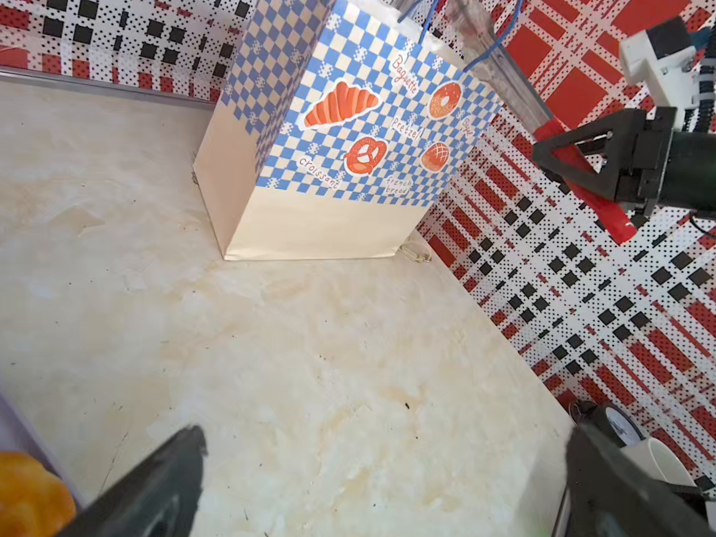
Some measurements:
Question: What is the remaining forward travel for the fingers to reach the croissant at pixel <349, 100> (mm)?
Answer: Something like 315 mm.

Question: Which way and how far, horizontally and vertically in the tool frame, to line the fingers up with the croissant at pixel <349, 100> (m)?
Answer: To line the gripper up with the croissant at pixel <349, 100> in its own frame, it should move 0.029 m to the left and 0.029 m up.

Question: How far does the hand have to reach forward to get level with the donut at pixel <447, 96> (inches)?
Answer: I'd say 14.6 in.

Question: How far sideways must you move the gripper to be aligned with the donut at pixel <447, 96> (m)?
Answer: It comes to 0.073 m to the right.

